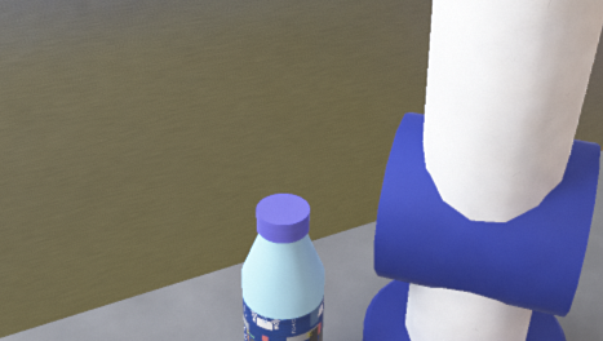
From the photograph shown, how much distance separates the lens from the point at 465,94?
37.0 centimetres

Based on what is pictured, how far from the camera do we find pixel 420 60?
1036 millimetres

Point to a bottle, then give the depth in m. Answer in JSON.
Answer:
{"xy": [283, 311], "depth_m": 0.447}

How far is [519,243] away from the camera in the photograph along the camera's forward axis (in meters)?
0.416

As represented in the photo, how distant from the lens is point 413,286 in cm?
49.6

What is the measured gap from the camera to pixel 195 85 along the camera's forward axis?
89.9 cm

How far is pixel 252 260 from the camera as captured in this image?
1.472 feet

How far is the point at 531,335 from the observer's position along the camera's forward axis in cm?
51.7
